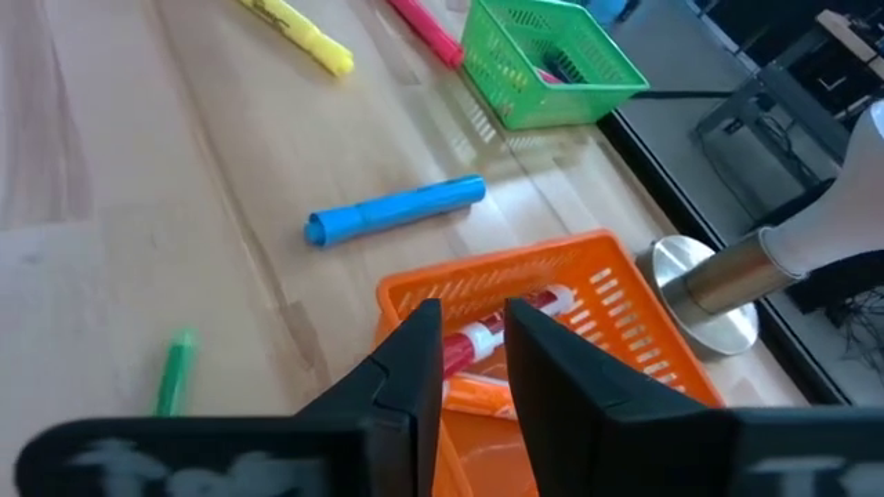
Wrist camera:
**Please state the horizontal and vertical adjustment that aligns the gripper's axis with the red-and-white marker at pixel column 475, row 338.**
0.6cm right; 5.7cm down

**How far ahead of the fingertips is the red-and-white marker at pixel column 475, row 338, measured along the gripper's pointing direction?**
approximately 8.1cm

